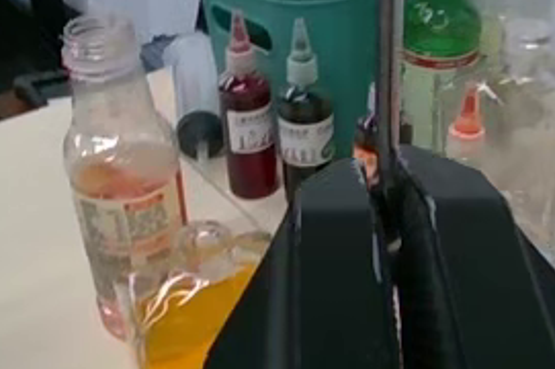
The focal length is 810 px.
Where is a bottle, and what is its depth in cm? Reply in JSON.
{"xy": [121, 154], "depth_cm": 43.8}
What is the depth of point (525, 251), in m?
0.072
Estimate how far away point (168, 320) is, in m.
0.400
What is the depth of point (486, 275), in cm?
6.8
